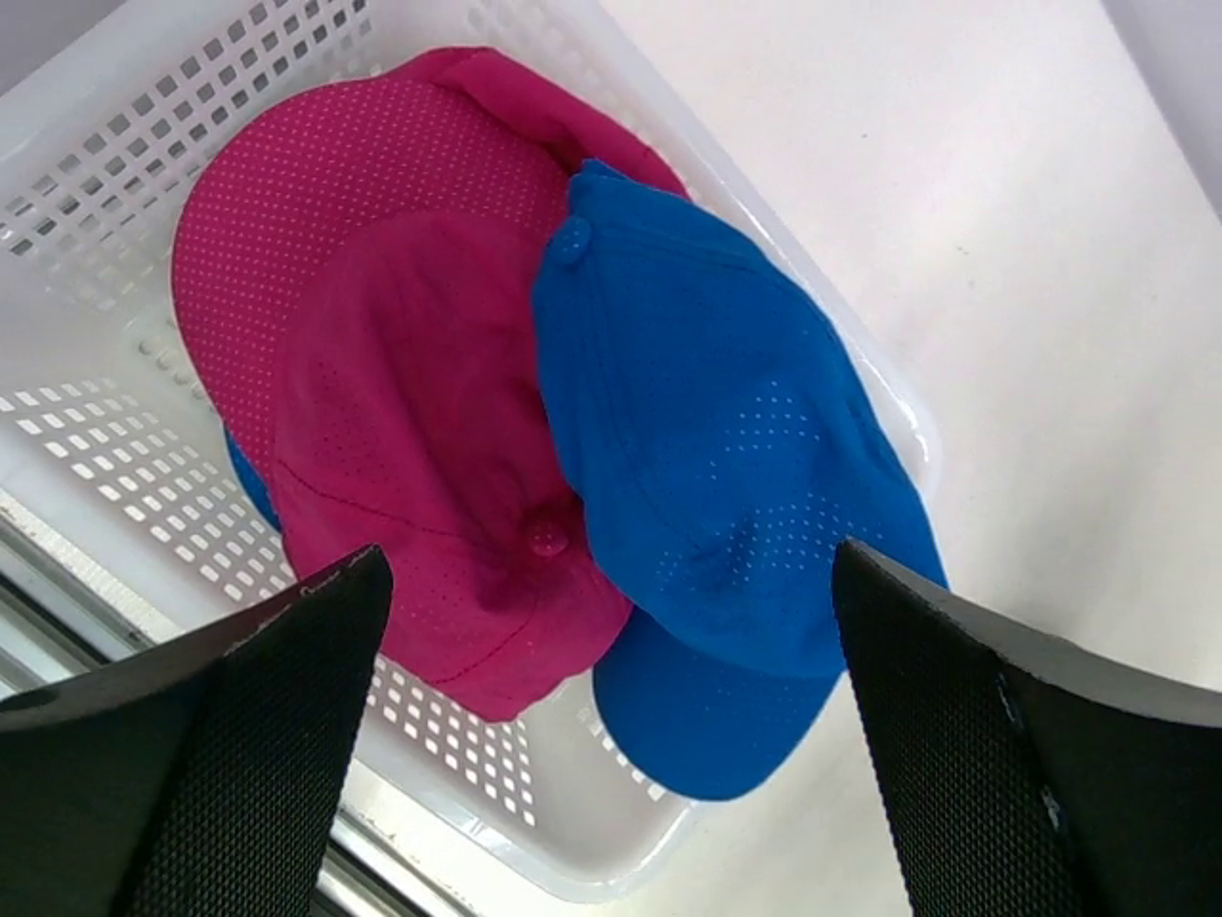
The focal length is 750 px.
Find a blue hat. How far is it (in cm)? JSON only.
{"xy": [726, 461], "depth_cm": 21.0}
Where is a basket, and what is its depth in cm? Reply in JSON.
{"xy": [573, 780], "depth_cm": 33.9}
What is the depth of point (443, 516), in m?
0.249
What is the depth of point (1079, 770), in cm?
7.0
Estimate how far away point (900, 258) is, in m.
0.466
